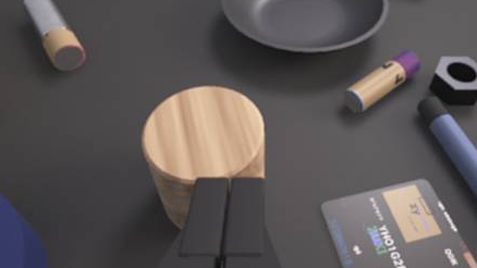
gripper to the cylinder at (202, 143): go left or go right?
Left
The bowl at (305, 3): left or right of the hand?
Right
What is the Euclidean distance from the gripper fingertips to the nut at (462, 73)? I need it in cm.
~17cm
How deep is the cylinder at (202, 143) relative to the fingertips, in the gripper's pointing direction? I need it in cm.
~3cm
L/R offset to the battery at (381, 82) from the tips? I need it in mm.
Right by 74mm
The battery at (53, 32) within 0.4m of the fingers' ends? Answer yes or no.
Yes
